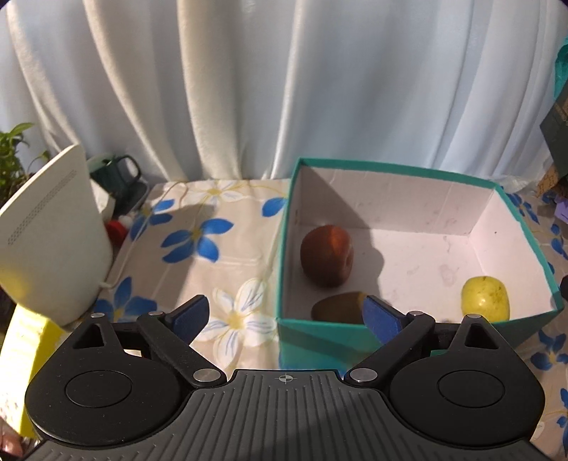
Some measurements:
Which is further off, the surface at (437, 85) or the surface at (382, 37)?
The surface at (437, 85).

distance from camera to the surface at (213, 272) in inches?
12.5 inches.

What's nearer the camera in this picture, the surface at (463, 81) or the surface at (473, 133)?
The surface at (463, 81).

The surface at (177, 304) — depth in inches?
11.2 inches.

Estimate the real-world distance between the surface at (177, 304) and the surface at (382, 37). (Unit: inches)
17.8 inches.

How far off is the surface at (471, 217) from whoever took this picture in inches?
12.7 inches.

